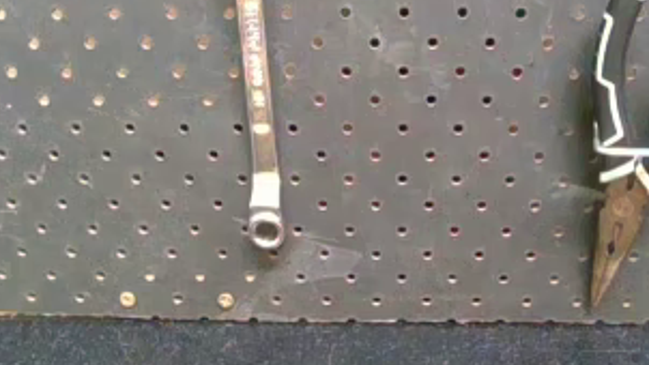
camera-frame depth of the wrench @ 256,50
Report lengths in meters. It's about 0.314 m away.
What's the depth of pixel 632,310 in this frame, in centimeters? Roughly 34.5 cm from the viewpoint.
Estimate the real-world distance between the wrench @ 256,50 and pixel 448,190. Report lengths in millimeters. Straight line: 110 mm.
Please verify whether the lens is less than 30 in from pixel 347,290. Yes
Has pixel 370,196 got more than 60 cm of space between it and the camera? No
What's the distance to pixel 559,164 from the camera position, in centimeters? 32.5 cm from the camera.
